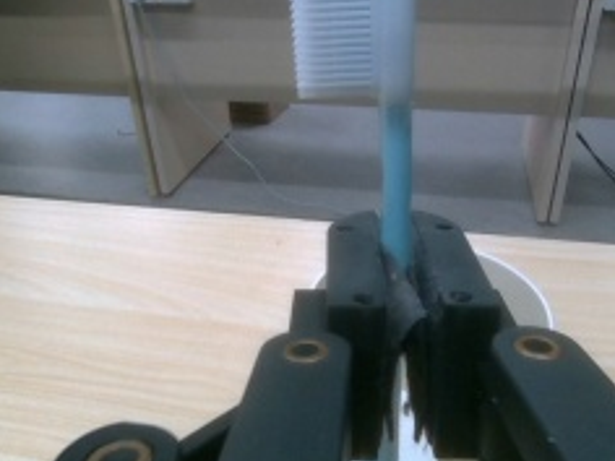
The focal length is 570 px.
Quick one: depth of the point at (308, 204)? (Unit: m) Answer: 1.74m
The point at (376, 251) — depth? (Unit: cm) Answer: 9cm
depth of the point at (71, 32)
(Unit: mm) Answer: 1576mm
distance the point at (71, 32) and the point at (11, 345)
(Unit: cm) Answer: 148cm
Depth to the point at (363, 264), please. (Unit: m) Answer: 0.09m
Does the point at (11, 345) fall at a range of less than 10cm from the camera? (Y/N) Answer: N
